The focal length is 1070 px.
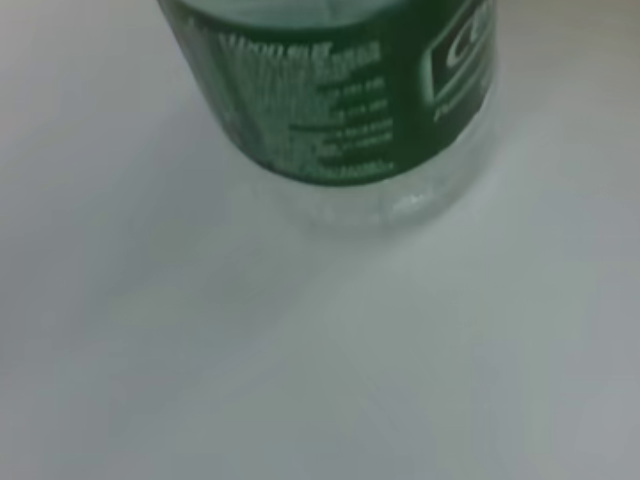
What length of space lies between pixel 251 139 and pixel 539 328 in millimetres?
71

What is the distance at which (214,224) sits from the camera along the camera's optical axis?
0.789 ft

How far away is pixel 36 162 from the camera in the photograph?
254 millimetres

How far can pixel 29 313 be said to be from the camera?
0.782ft

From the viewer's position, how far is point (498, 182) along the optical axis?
23.5cm

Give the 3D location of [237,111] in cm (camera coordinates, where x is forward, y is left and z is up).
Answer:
(19.3, 1.5, 2.3)

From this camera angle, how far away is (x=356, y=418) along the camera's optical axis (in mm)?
218

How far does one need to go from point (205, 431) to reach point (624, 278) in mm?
92

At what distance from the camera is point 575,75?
24.2 centimetres

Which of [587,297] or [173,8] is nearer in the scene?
[173,8]

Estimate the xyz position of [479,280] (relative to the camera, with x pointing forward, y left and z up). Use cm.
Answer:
(22.6, -3.4, -0.8)

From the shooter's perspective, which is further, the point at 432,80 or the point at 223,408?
the point at 223,408

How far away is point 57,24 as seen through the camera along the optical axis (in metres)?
0.269

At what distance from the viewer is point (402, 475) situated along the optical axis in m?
0.212

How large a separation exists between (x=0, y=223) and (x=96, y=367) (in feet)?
0.143

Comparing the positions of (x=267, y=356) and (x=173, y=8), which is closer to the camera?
(x=173, y=8)

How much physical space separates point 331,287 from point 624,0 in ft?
0.309

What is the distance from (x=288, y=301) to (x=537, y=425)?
59mm

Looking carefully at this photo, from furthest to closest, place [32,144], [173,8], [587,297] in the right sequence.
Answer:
1. [32,144]
2. [587,297]
3. [173,8]

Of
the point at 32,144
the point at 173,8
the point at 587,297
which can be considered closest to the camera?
the point at 173,8

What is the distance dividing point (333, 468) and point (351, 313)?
1.31 inches

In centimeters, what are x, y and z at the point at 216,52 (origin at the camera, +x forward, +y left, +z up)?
(17.7, 1.7, 3.0)

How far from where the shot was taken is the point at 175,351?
0.754ft
